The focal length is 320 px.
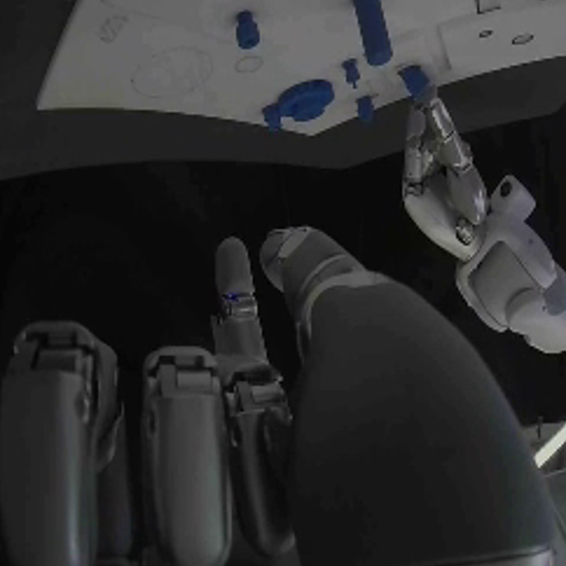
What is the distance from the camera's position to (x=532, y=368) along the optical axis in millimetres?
1026

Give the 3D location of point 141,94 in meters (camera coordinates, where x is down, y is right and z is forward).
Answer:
(-0.126, -0.117, 0.231)

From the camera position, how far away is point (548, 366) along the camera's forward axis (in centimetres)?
100.0

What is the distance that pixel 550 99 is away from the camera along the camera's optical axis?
16.97 inches

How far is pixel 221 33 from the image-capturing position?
17.1 cm

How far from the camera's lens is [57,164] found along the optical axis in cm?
28.1

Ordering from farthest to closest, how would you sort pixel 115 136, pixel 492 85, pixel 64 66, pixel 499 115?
pixel 499 115, pixel 492 85, pixel 115 136, pixel 64 66

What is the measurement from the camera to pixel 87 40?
0.482ft

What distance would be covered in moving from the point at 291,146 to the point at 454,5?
36.3 cm

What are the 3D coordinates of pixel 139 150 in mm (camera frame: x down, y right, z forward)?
(-128, -171, 343)

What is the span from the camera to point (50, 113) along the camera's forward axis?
0.20 m

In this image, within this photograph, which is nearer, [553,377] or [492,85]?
[492,85]

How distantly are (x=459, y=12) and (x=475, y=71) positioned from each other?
0.15 m

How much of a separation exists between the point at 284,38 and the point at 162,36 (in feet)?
0.30

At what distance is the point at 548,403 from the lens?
1043mm

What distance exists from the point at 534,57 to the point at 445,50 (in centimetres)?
13.5

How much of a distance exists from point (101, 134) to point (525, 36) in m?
0.41

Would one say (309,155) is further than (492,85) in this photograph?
Yes

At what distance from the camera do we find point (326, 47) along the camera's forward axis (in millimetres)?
241

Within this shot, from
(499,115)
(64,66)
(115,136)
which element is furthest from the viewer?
(499,115)

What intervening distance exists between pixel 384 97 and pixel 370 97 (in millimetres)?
25

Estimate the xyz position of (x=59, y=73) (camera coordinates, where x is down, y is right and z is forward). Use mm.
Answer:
(-112, -146, 161)

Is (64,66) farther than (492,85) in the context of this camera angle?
No
